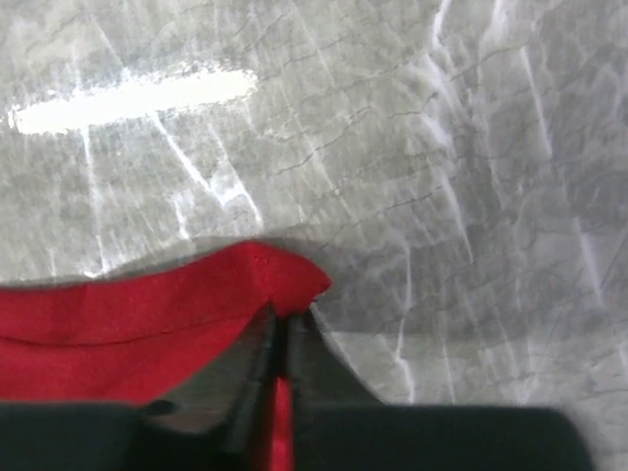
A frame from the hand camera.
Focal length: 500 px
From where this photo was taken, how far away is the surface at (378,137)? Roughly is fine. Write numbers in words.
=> one hundred twenty-seven millimetres
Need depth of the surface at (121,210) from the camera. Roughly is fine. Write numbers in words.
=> one hundred forty-seven millimetres
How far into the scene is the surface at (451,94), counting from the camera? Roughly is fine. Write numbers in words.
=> one hundred twenty-one millimetres
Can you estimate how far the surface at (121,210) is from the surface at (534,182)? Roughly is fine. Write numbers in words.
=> one hundred fifteen millimetres
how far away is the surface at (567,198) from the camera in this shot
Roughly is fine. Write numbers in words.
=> one hundred twenty-six millimetres
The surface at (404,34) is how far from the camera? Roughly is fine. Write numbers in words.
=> one hundred eighteen millimetres
